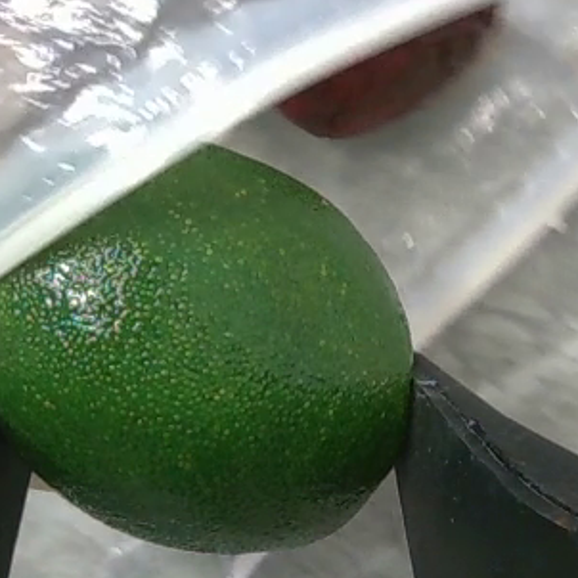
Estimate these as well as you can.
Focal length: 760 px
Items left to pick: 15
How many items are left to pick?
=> There are 15 items left to pick.
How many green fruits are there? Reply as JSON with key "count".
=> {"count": 1}
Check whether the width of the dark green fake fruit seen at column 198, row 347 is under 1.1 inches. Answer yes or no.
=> no
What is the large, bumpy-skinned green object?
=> An avocado
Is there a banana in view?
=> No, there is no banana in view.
